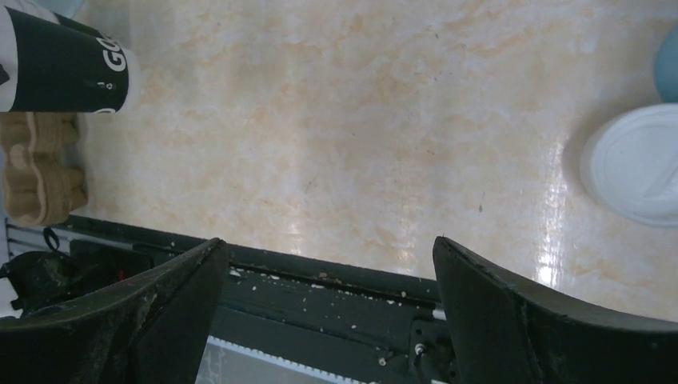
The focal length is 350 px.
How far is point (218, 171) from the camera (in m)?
0.477
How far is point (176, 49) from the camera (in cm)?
47.6
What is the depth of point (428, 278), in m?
0.388
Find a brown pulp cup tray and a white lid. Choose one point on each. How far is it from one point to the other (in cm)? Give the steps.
Brown pulp cup tray: pixel (43, 191), depth ≈ 51.2 cm
White lid: pixel (629, 158), depth ≈ 27.0 cm
Offset in the image plane ≈ 67.4 cm
Depth offset = 51.2 - 27.0 = 24.2 cm
Distance = sqrt(offset in the image plane^2 + depth offset^2) = sqrt(67.4^2 + 24.2^2) = 71.6 cm
